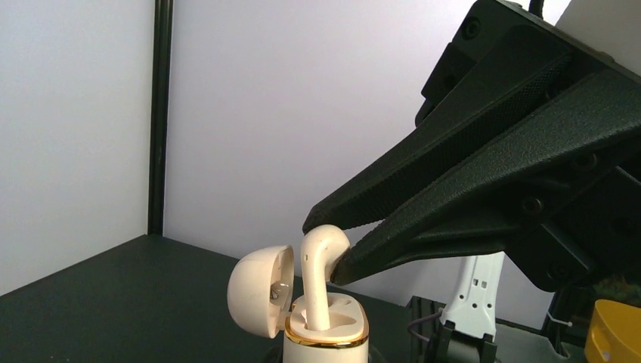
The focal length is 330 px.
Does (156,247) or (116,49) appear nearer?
(116,49)

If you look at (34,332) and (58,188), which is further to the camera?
(58,188)

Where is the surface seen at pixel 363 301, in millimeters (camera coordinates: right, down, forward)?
(90, 264, 740)

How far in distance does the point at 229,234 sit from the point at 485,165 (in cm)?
85.1

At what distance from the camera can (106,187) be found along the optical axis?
0.755 metres

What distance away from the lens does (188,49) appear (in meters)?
0.806

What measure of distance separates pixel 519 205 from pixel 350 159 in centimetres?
65.5

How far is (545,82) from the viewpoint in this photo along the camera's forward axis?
93mm

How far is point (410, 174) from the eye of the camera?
0.097 m

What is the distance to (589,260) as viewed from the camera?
0.108 meters

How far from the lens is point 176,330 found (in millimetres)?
564

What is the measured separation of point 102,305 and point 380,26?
0.765m

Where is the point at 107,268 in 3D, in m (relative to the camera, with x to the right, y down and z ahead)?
(-0.471, 0.185, 0.712)

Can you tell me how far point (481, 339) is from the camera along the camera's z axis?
412 millimetres

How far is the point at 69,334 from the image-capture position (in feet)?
1.699

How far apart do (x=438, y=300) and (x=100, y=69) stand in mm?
901

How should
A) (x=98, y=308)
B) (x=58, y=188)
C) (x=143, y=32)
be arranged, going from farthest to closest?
(x=143, y=32) → (x=58, y=188) → (x=98, y=308)

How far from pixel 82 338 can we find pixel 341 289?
1.668ft

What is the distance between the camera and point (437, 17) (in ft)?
2.142

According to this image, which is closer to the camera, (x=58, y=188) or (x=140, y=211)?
(x=58, y=188)

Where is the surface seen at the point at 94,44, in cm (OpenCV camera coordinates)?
(-46.1, -28.0, 65.5)

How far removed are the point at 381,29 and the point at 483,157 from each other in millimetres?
684

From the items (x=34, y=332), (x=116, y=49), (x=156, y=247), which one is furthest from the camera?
(x=156, y=247)
